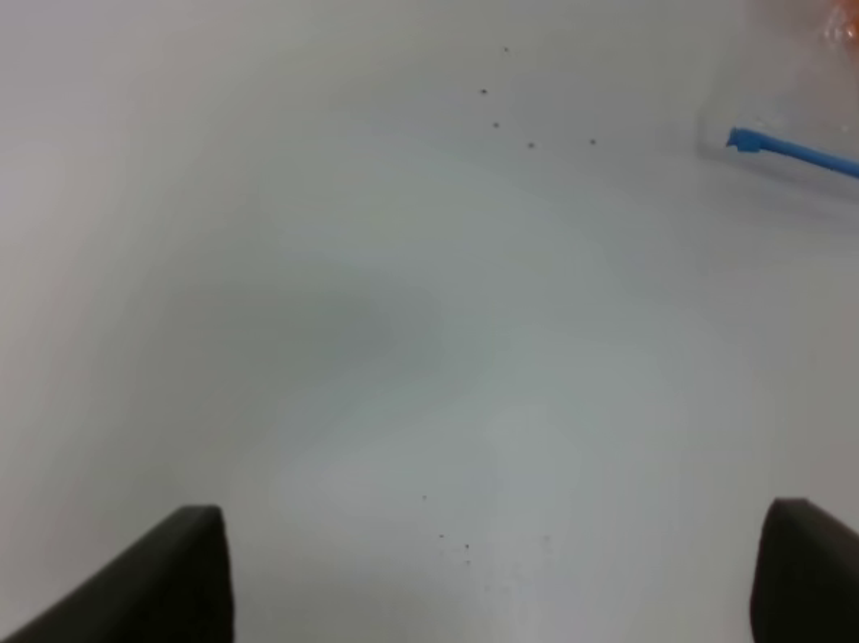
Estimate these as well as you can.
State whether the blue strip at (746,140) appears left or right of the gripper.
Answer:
right
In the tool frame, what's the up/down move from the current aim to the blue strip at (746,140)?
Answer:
up 1.7 centimeters
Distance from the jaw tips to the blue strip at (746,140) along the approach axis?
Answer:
24.7 centimeters
